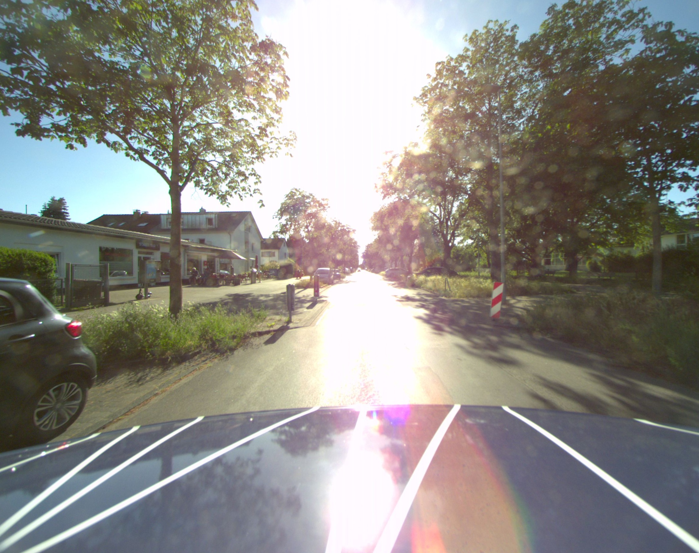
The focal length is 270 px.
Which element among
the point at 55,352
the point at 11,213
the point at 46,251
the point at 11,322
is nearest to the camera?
the point at 11,322

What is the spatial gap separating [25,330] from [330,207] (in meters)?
20.4

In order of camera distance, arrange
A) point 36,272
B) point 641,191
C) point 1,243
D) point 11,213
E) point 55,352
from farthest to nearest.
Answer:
point 11,213 > point 1,243 > point 36,272 > point 641,191 > point 55,352

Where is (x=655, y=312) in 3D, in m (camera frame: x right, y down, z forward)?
(6.55, 0.78, 5.49)

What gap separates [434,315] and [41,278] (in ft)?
40.9

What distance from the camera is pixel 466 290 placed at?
1322 cm

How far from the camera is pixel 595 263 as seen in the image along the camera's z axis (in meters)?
41.8

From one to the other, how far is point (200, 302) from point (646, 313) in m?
15.0

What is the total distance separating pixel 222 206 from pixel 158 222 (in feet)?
124

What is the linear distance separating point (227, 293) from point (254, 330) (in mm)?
11824

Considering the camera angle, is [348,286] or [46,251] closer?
[46,251]

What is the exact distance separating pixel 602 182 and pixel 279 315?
9647mm

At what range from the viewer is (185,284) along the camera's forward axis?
76.6 ft

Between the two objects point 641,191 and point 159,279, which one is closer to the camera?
point 641,191

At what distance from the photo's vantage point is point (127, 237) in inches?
686

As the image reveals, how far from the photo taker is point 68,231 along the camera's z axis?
1421 cm

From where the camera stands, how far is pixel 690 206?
680 cm

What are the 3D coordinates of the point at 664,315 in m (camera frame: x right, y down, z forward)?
(5.55, 0.69, 4.50)

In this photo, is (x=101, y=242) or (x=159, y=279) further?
(x=101, y=242)

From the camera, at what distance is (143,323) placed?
17.3 ft

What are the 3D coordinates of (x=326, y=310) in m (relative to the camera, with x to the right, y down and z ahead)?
(-0.90, 1.35, 11.01)

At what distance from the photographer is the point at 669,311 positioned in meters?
5.42

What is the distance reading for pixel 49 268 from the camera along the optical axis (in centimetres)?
928
